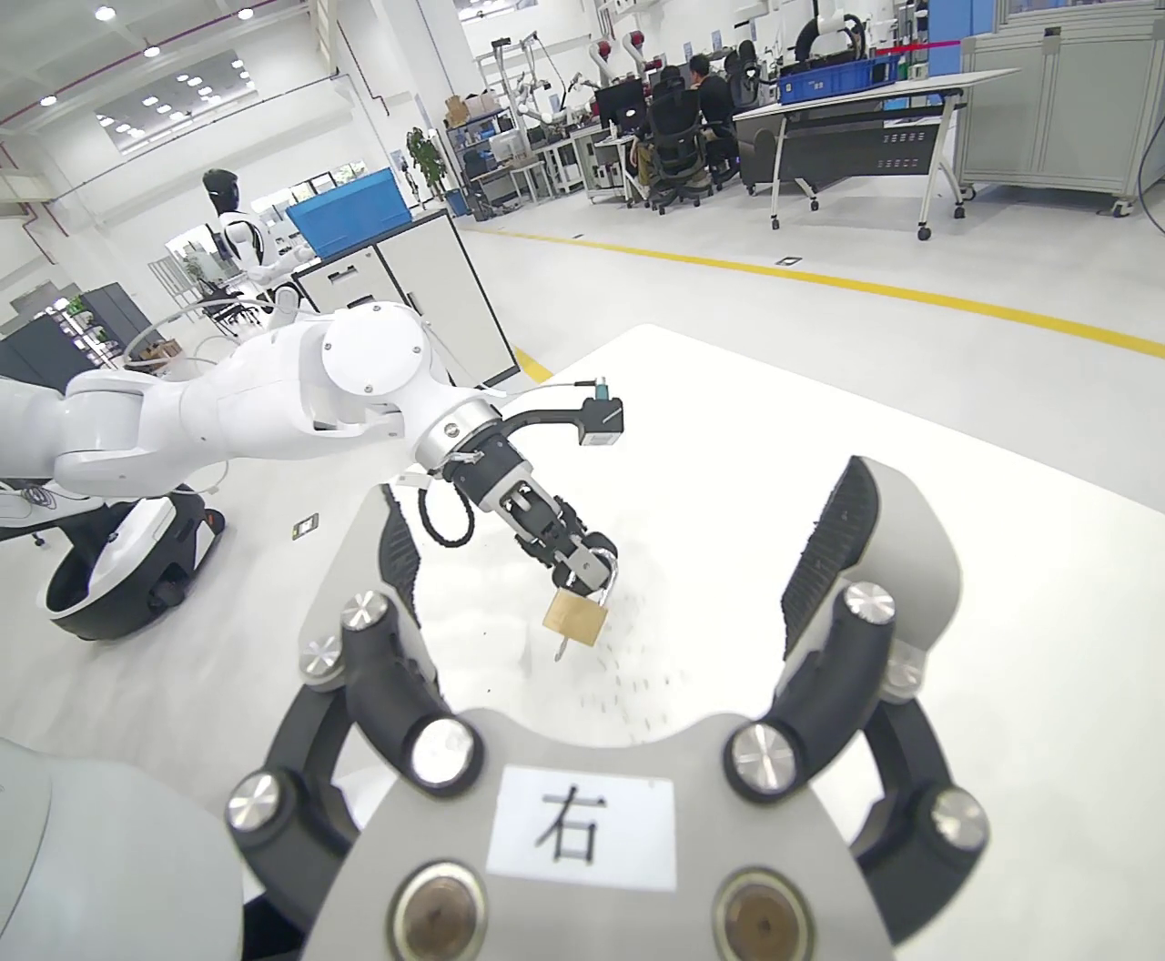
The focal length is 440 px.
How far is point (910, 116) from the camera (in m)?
2.22
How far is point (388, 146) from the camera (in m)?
5.86
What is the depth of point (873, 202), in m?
2.95
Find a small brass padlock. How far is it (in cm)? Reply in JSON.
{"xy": [572, 615], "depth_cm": 34.4}
